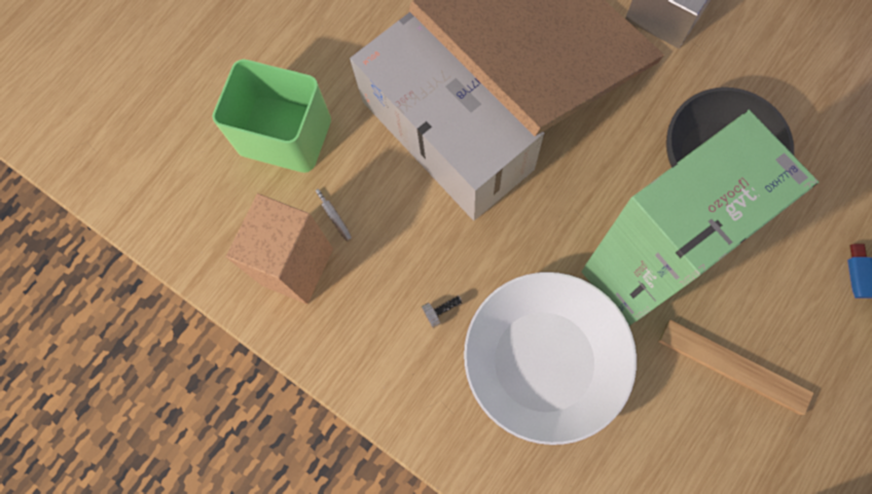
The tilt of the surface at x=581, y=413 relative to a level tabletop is 57°.
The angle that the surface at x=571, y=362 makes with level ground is 0°.
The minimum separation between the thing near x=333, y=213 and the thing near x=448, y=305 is 7.8 cm.
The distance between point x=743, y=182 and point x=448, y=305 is 23.0 cm.
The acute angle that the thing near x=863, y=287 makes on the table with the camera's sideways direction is 90°.
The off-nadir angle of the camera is 16°.
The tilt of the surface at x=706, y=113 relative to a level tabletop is 45°.
